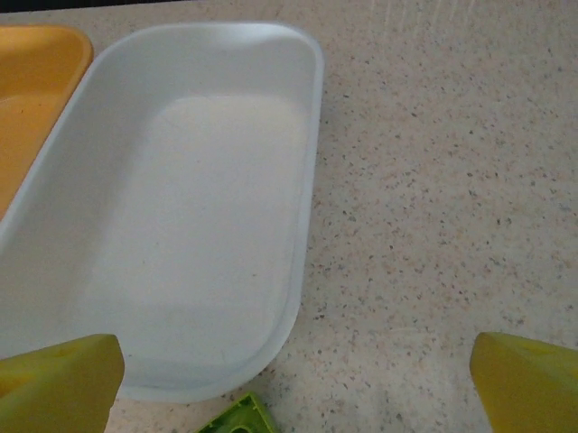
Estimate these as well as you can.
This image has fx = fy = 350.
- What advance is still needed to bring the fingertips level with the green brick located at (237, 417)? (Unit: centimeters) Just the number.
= 4.7
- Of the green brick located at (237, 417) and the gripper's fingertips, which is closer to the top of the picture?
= the gripper's fingertips
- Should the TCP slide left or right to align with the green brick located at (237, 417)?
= left
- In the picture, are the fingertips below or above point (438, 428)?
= above
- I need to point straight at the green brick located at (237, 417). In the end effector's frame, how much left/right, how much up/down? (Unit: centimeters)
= 2.9 left / 9.7 down
